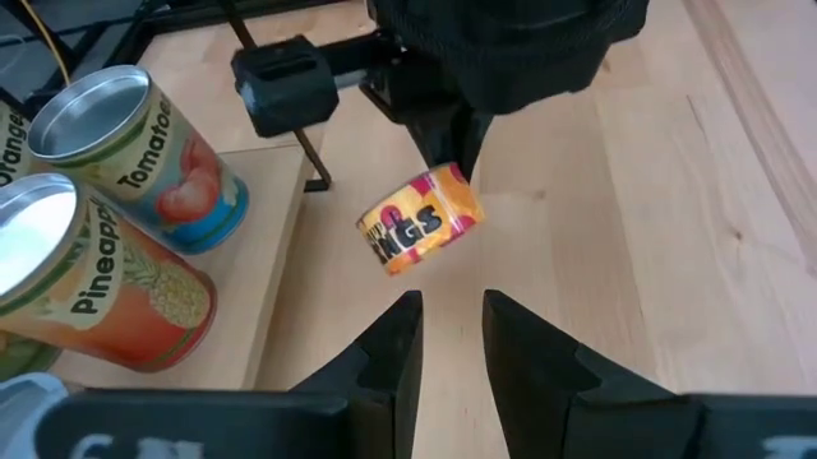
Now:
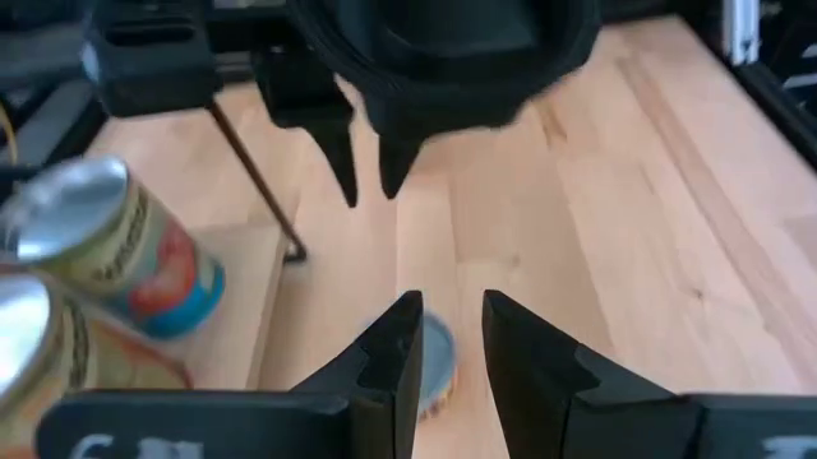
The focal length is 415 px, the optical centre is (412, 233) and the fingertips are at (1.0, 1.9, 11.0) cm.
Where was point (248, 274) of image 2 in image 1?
[270, 194]
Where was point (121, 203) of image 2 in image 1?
[143, 107]
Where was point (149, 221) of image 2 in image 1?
[171, 130]
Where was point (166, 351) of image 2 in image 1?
[191, 260]
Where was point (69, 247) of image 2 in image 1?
[96, 149]
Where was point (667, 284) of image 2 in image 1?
[702, 222]
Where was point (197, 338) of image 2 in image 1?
[221, 251]
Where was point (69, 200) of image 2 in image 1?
[97, 105]
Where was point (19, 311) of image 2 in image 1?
[51, 205]
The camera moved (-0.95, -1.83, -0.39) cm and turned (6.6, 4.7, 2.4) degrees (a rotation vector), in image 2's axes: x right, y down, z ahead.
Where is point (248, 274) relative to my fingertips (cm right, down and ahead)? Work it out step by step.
Match in image 1: (270, 194)
Lens distortion: small
Corrected for the turn = (270, 194) rotated by (-6.6, -4.7, -2.4) degrees = (231, 248)
Parallax in y = 248 - 274 = -26 px
Pixels from centre = 248 - 233 = 15 px
Depth = (focal length * move down - pixels from centre * move ahead) / parallax = (415 * (-1.83) - 15 * (-0.39)) / (-26) = (-759.45 - (-5.85)) / (-26) = -753.6 / (-26) = 29.0 cm
Right of the camera = (x - centre x) * depth / focal length = (248 - 412) * 29.0 / 415 = -11.5 cm
Down from the camera = (y - centre y) * depth / focal length = (274 - 233) * 29.0 / 415 = 2.9 cm
From the fingertips = (right, down, depth) - fingertips = (-11.5, 2.9, 29.0) - (1.0, 1.9, 11.0) = (-12.5, 1.0, 18.0) cm
Between the fingers? no
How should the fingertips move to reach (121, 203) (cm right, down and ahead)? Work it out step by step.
Match in image 1: (143, 107)
Lens distortion: small
Corrected for the turn = (143, 107) rotated by (-6.6, -4.7, -2.4) degrees = (96, 164)
Parallax in y = 164 - 203 = -39 px
Pixels from centre = 164 - 233 = -69 px
Depth = (focal length * move down - pixels from centre * move ahead) / parallax = (415 * (-1.83) - (-69) * (-0.39)) / (-39) = (-759.45 - 26.91) / (-39) = -786.36 / (-39) = 20.2 cm
Right of the camera = (x - centre x) * depth / focal length = (121 - 412) * 20.2 / 415 = -14.2 cm
Down from the camera = (y - centre y) * depth / focal length = (203 - 233) * 20.2 / 415 = -1.5 cm
From the fingertips = (right, down, depth) - fingertips = (-14.2, -1.5, 20.2) - (1.0, 1.9, 11.0) = (-15.2, -3.4, 9.2) cm
Between the fingers? no
